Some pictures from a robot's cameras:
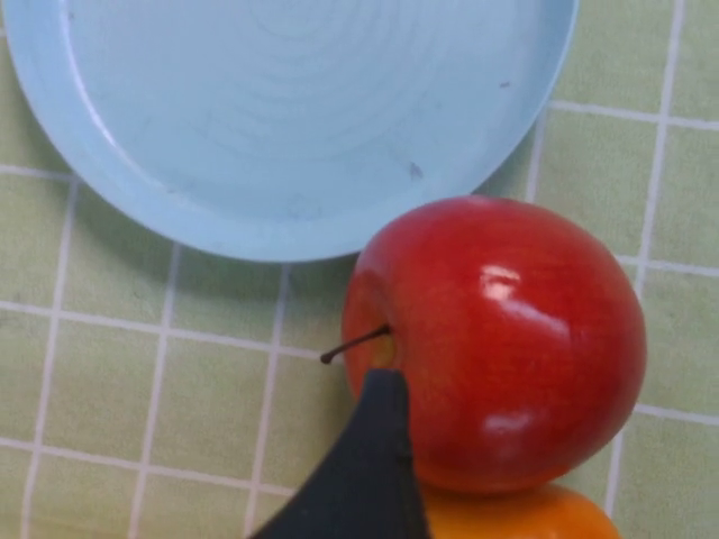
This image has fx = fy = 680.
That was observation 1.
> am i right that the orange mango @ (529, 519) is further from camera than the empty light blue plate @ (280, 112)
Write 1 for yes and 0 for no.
0
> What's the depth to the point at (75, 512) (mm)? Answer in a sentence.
The camera is separated from the point at (75, 512) by 245 millimeters.
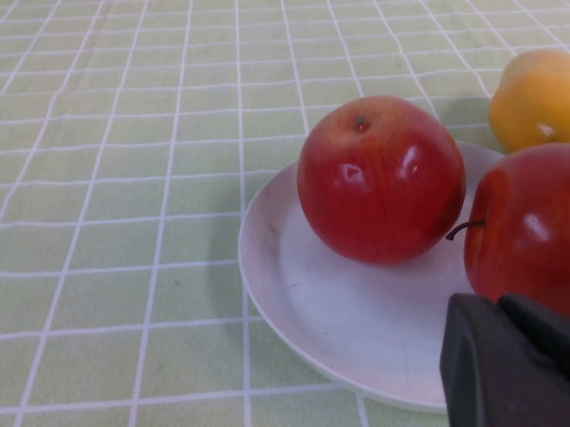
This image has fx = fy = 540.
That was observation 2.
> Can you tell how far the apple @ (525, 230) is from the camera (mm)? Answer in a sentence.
The apple @ (525, 230) has a depth from the camera of 201 millimeters.
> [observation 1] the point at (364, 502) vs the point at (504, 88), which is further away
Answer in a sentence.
Of the point at (364, 502) and the point at (504, 88), the one with the larger depth is the point at (504, 88).
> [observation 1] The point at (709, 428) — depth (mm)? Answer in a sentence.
The range from the camera to the point at (709, 428) is 224 millimeters.
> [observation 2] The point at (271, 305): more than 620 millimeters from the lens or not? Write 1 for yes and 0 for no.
0
